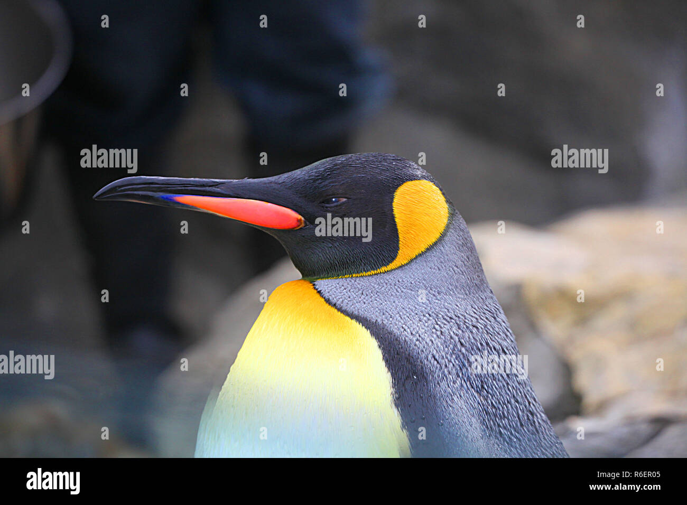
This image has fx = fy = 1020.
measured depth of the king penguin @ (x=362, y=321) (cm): 63.4
